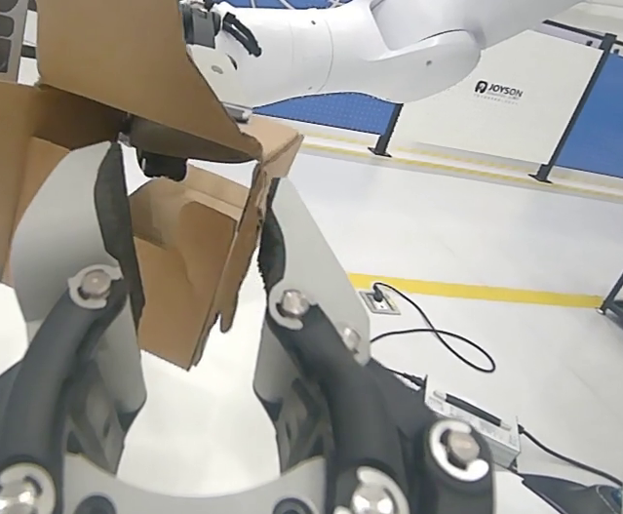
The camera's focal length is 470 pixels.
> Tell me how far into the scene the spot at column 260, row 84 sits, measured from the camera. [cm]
About 36.9 cm from the camera.
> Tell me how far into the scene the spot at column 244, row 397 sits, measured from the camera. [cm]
About 46.0 cm from the camera.
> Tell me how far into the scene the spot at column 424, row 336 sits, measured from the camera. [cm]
About 180.0 cm from the camera.
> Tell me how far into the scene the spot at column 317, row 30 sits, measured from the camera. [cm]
About 38.8 cm from the camera.
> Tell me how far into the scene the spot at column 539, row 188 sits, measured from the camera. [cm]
About 391.4 cm from the camera.
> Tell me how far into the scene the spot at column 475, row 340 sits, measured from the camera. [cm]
About 187.6 cm from the camera.
